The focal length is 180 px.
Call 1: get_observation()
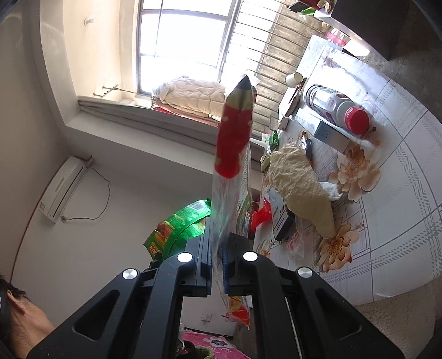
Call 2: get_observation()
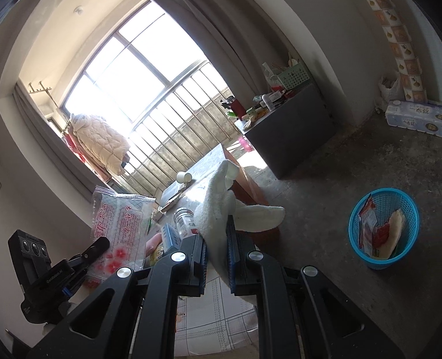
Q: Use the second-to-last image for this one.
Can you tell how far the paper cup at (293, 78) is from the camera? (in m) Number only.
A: 0.67
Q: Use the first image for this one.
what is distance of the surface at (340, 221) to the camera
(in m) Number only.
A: 0.20
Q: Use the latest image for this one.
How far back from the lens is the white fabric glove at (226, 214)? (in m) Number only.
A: 0.11
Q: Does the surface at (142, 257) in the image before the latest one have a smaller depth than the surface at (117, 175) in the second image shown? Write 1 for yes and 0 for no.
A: 1
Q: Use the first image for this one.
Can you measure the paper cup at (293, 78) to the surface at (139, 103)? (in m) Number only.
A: 2.75
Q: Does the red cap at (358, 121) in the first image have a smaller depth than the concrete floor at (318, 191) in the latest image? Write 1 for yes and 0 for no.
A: 1
